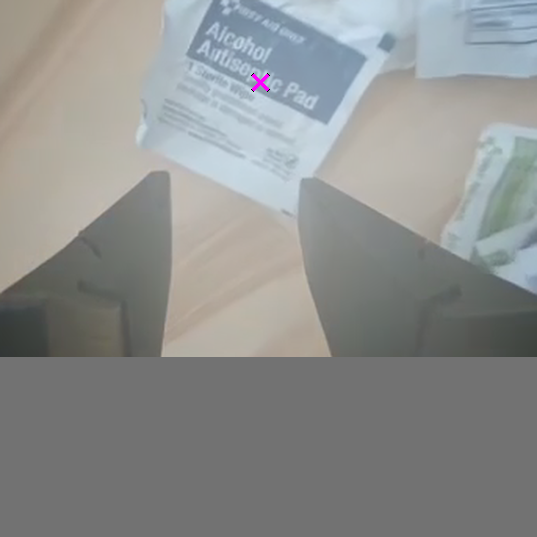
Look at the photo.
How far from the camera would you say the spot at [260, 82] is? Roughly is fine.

12 cm

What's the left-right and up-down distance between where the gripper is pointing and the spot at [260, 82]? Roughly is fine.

1 cm right, then 2 cm up

